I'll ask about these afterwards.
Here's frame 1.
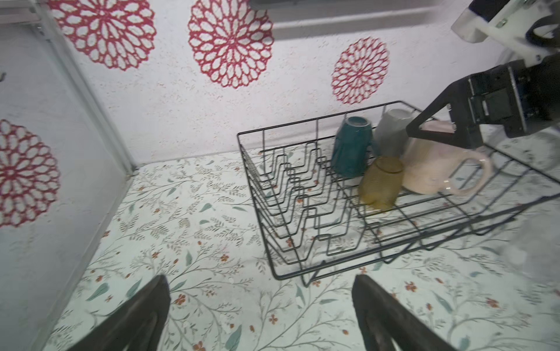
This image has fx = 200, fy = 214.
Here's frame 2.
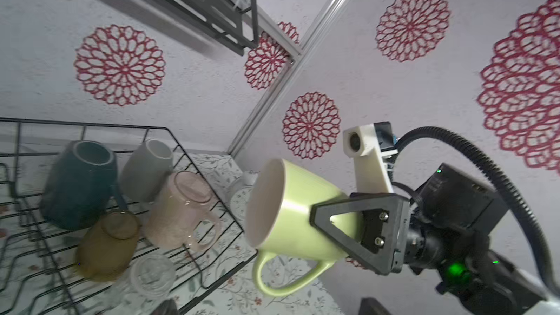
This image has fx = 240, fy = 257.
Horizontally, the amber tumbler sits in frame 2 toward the left.
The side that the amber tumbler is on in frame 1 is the right.
